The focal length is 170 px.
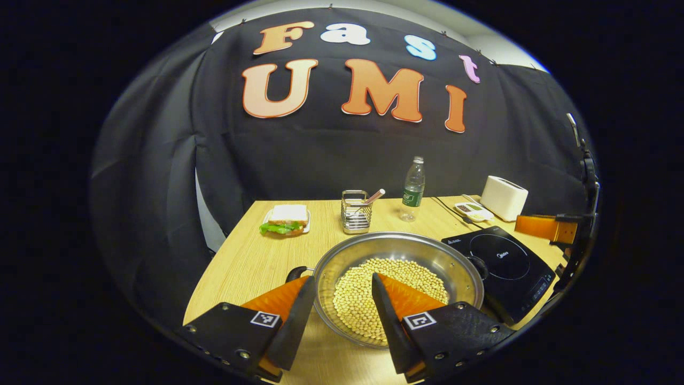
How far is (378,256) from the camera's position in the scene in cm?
34.1

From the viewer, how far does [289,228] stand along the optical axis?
1.370 feet

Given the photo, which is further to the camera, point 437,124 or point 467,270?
point 437,124

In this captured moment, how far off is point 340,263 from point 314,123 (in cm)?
58.7

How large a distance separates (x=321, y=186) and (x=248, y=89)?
0.604 m

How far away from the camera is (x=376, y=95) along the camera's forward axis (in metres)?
0.589

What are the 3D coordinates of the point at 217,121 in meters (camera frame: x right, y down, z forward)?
(-0.543, -0.367, 0.527)

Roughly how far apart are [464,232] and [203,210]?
1025 mm

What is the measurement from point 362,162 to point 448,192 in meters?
0.499

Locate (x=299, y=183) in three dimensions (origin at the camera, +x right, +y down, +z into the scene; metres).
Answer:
(-0.190, -0.063, 0.744)

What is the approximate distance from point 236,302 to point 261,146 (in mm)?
647

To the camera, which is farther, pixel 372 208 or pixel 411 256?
pixel 372 208

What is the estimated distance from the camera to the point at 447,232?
454 mm

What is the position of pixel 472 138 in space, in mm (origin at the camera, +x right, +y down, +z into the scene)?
(696, -348, 669)

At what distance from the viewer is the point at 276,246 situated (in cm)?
38.3

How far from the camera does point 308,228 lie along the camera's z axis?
1.532 ft

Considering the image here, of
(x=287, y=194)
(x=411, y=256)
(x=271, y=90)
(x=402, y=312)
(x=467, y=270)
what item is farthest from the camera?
(x=287, y=194)

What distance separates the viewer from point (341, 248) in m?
0.297

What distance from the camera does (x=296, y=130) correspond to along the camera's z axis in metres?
0.630

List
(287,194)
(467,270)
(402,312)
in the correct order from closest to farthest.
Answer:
(402,312) → (467,270) → (287,194)

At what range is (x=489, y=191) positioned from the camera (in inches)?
22.49

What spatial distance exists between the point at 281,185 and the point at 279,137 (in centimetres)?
24.5

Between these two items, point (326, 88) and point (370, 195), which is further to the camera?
point (370, 195)
